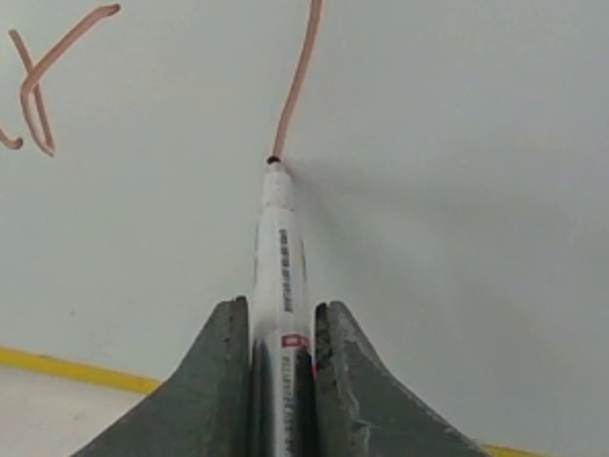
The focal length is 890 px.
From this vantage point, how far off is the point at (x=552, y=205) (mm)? 211 millimeters
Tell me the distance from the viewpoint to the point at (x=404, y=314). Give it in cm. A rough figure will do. 23 centimeters
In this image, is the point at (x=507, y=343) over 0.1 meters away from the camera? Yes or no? yes
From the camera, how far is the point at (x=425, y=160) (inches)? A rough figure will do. 8 inches
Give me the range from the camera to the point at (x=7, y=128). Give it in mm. 235 millimeters
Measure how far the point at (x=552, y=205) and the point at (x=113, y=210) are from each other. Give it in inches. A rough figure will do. 4 inches
